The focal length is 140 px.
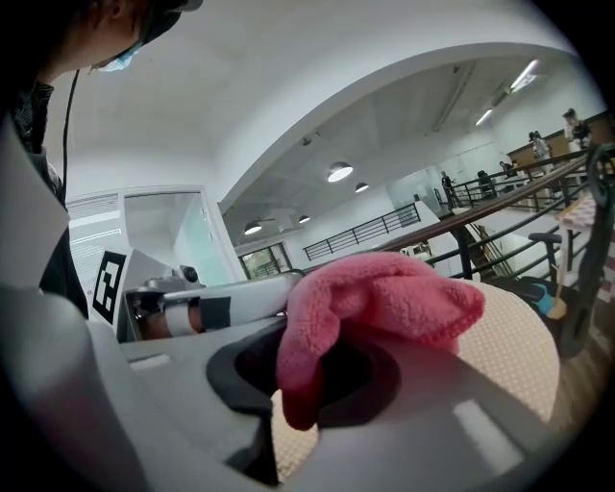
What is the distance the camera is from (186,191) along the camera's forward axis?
1.586 metres

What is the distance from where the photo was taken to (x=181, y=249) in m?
1.489

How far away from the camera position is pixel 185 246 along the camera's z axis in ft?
5.083

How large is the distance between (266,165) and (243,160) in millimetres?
310

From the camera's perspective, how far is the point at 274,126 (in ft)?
4.240

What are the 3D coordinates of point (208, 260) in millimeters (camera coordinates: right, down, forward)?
(-1382, 226, 1753)

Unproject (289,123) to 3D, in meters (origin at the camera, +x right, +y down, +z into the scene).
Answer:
(-0.188, -1.204, 1.189)

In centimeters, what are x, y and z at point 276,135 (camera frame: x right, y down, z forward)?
(-33.9, -114.7, 128.8)

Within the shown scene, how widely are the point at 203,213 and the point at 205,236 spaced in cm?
34.9

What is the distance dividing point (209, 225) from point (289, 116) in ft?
5.665

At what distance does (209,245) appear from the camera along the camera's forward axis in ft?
5.977

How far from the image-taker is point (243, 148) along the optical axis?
157.9cm

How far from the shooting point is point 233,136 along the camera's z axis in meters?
1.688

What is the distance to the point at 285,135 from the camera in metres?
1.264

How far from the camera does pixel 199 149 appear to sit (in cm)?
181.5
